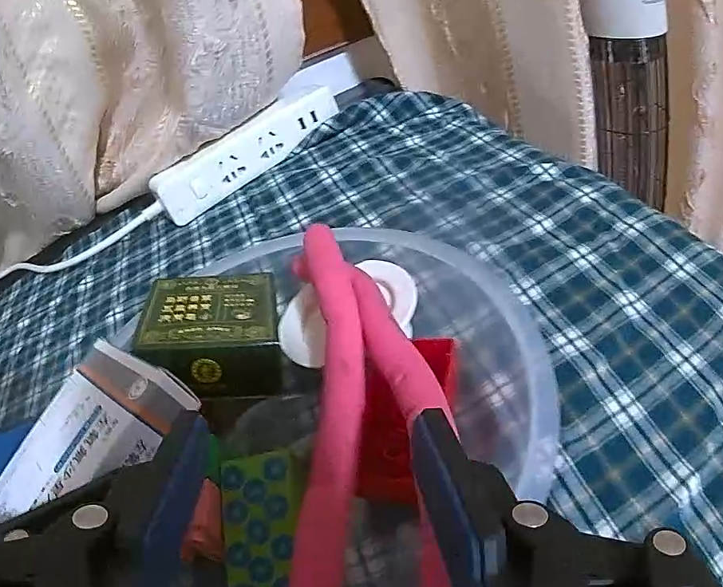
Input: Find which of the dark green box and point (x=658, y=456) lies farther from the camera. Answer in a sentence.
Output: Between the dark green box and point (x=658, y=456), the more distant from the lens is the dark green box.
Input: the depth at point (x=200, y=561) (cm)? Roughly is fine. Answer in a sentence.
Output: Judging by eye, point (x=200, y=561) is 17 centimeters from the camera.
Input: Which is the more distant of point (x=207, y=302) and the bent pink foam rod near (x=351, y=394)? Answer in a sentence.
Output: Comparing the bent pink foam rod near (x=351, y=394) and point (x=207, y=302), the more distant object is point (x=207, y=302).
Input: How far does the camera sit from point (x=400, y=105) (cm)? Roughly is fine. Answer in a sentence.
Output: The distance between the lens and point (x=400, y=105) is 42 centimeters.
